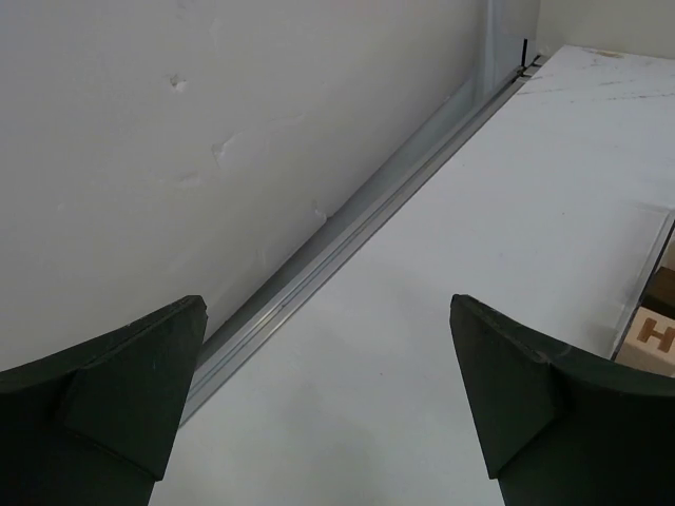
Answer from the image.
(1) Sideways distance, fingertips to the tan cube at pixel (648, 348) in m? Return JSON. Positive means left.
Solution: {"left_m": -0.180}
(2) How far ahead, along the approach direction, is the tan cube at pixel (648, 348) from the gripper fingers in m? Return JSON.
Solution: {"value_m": 0.024}
